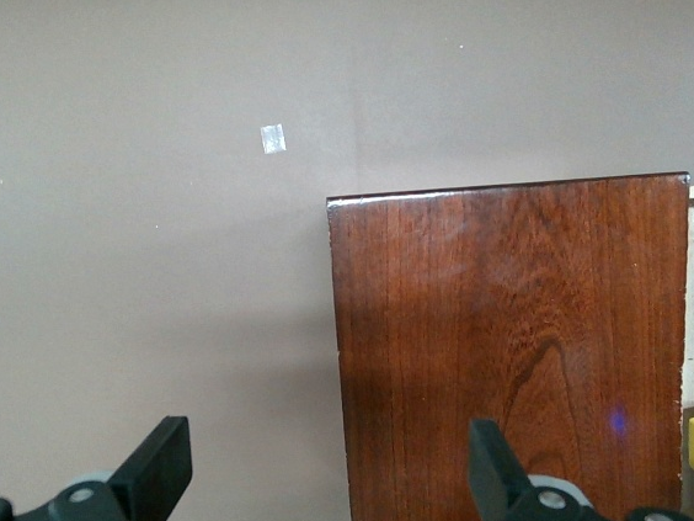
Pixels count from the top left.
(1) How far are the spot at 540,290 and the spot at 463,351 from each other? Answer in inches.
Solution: 2.8
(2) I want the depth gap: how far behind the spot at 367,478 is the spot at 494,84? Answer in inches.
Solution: 7.1
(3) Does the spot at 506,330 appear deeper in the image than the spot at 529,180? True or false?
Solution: False
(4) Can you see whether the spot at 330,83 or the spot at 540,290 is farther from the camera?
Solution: spot at 330,83
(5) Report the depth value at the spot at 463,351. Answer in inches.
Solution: 13.7
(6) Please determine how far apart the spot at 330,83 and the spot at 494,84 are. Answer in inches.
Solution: 7.1
